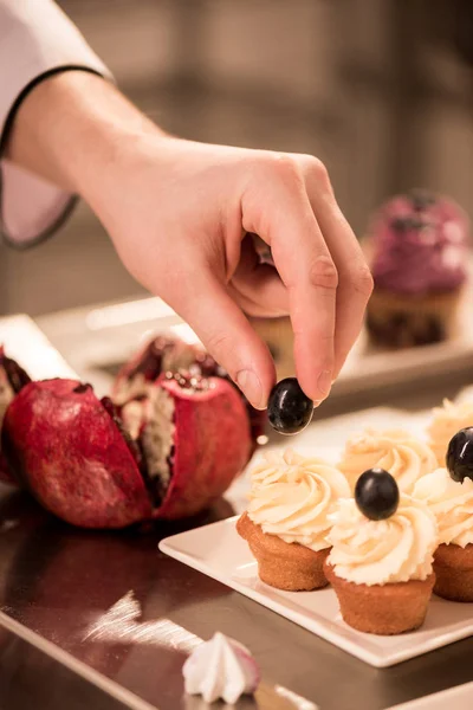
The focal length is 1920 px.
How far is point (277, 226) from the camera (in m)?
0.893
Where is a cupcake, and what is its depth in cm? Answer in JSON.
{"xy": [382, 556], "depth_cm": 83.8}
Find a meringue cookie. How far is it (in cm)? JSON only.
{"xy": [220, 670], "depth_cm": 77.8}
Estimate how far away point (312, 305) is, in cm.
87.6
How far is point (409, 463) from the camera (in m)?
0.922
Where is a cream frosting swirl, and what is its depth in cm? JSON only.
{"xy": [383, 543], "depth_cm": 83.6}
